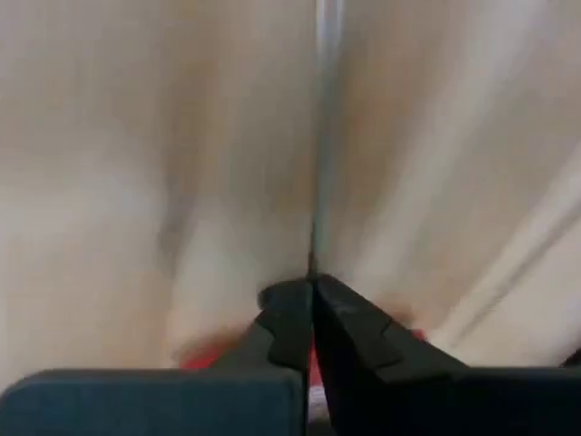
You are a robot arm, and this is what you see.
Tell me how far into the scene the surface at (x=392, y=150) sits, measured from the camera. Use cm. A rough figure will do. Leave out the unit.
9

Say which is more distant from the camera: the surface at (x=498, y=50) or the surface at (x=534, y=246).
surface at (x=534, y=246)

So how far away from us is the surface at (x=33, y=409) in this picture? Use cm. A rough figure will do. Leave out the unit.
3

Find the depth of the red-handled screwdriver at pixel (x=324, y=182). Use cm. A rough figure will do. Leave out the unit.
9

